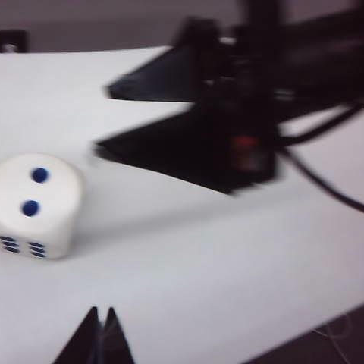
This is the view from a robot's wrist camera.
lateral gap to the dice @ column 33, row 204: left: 79 millimetres
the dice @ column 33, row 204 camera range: 296 millimetres
